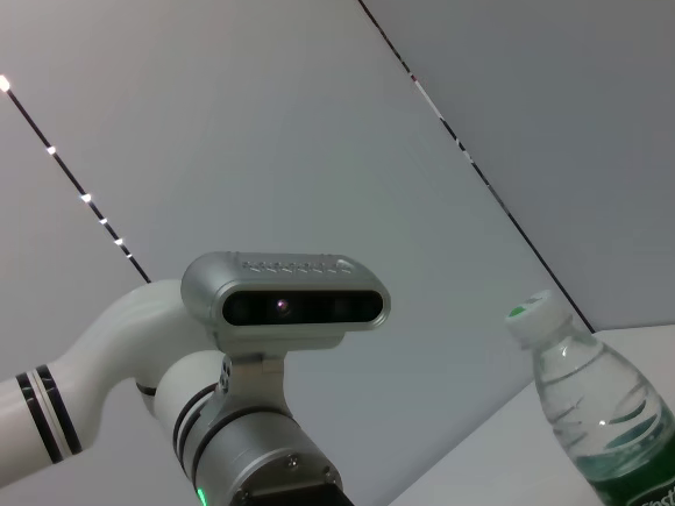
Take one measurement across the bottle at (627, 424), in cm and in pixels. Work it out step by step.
True span ≈ 6.0 cm
Opposite edges: (573, 462), (664, 400)
Span in pixels = √((664 − 573)² + (462 − 400)²) = 110 px
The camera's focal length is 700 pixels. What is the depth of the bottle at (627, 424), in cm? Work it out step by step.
Depth = focal length × true span ÷ span in pixels = 700 × 6.0 ÷ 110 = 38.2 cm
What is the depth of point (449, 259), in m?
0.878
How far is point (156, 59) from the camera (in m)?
0.810
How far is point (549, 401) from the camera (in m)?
0.393
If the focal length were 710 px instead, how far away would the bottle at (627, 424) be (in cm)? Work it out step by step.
Depth = focal length × true span ÷ span in pixels = 710 × 6.0 ÷ 110 = 38.7 cm
